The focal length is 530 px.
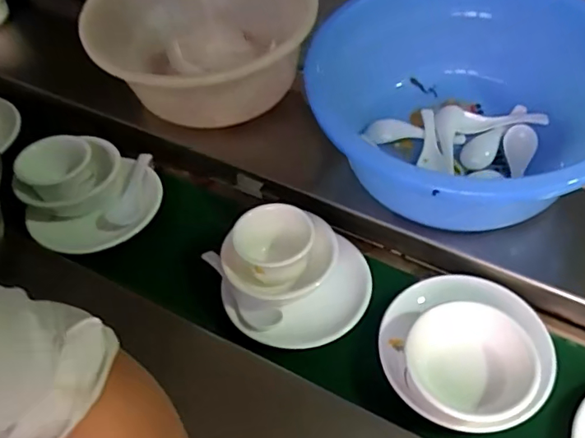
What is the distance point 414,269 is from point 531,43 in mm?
303

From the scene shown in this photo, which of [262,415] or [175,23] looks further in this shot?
[175,23]

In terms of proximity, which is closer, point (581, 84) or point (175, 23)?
point (581, 84)

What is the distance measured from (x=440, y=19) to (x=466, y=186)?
10.87 inches

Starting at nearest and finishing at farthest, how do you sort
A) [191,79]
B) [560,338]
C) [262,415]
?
1. [262,415]
2. [560,338]
3. [191,79]

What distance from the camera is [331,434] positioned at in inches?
16.25

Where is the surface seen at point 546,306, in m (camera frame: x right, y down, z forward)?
(0.252, 0.086, 0.503)

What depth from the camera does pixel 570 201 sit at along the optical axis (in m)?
0.55

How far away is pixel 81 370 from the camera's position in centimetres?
28.1

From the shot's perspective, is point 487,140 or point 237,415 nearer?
point 237,415

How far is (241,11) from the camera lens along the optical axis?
2.415 feet

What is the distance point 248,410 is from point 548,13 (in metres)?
0.53

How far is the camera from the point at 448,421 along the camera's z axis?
0.43 m

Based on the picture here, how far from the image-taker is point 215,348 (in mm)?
472

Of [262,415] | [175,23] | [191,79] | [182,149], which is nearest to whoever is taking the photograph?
[262,415]

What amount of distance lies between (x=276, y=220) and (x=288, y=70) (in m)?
0.20

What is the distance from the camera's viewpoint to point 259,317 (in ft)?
1.70

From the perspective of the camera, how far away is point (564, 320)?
501 mm

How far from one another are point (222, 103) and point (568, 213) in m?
0.40

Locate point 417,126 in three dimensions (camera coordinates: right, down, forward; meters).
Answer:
(0.146, -0.105, 0.621)

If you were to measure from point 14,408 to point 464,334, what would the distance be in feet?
1.12

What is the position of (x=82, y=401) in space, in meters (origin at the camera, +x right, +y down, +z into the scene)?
(-0.109, 0.096, 0.280)

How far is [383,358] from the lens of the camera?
47.5 cm
